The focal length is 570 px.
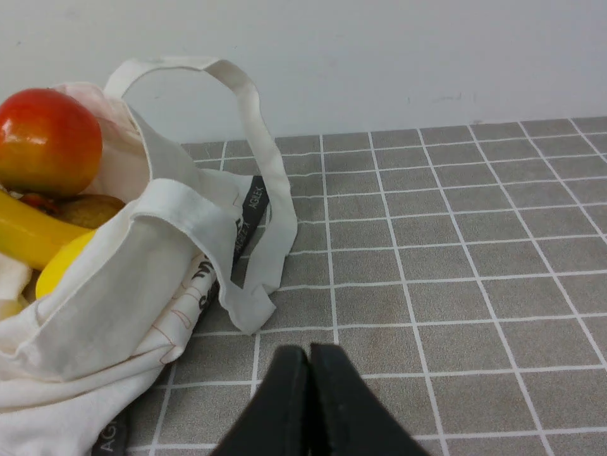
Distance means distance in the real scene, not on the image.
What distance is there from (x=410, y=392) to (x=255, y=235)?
0.578 ft

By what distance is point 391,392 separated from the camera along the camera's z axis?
0.978 ft

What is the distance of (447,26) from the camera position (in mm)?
474

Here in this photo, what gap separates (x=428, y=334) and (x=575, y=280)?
0.10 meters

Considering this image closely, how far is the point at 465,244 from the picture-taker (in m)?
0.39

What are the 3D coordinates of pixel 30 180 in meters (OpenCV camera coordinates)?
(-0.171, -0.030, 0.357)

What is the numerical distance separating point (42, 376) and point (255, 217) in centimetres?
19.8

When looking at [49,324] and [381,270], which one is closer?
[49,324]

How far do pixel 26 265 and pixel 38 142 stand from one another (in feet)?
0.26

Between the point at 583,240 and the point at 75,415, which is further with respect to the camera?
the point at 583,240

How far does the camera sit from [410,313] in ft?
1.12

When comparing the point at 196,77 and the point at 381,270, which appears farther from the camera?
the point at 196,77

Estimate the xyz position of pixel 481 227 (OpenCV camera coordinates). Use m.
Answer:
(0.122, 0.000, 0.399)

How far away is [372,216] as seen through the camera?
426 millimetres

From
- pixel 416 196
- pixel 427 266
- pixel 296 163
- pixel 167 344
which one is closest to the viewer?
pixel 167 344

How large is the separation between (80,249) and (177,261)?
0.174 feet

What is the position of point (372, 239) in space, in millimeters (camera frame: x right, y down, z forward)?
(48, 8, 404)

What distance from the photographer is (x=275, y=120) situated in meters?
0.54

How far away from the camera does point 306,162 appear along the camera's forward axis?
504 mm

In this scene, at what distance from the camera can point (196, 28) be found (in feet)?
1.65

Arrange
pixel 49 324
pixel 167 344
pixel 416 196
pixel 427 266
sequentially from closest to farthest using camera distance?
pixel 49 324
pixel 167 344
pixel 427 266
pixel 416 196

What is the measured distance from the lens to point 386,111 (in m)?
0.52

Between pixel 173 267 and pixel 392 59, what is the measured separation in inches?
11.11
